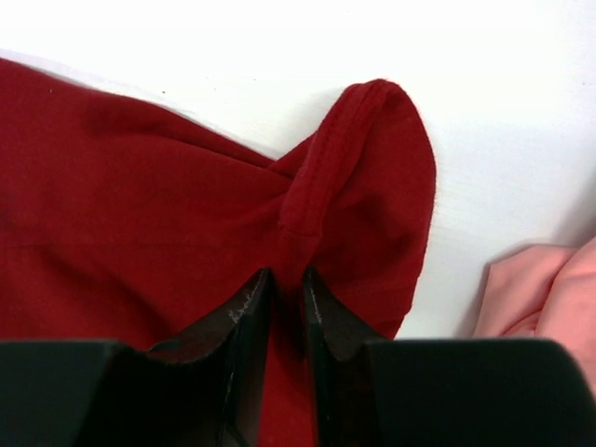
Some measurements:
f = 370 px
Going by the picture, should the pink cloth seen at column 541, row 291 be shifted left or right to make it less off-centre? left
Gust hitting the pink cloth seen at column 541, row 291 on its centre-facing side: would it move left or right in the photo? right
